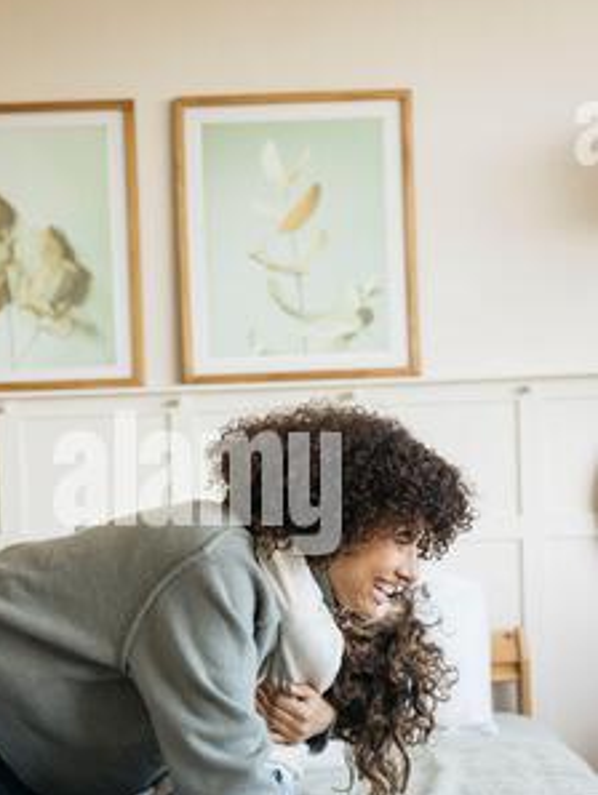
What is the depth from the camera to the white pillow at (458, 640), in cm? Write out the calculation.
Opposite edges: (451, 571), (470, 727)
Actual size parallel to the image plane ~ 32.9 cm
Apparent size = sqrt((470 - 451)**2 + (727 - 571)**2) = 157 px
Focal length ~ 1320 px
Depth = focal length * actual size / apparent size = 1320 * 32.9 / 157 = 276.6 cm
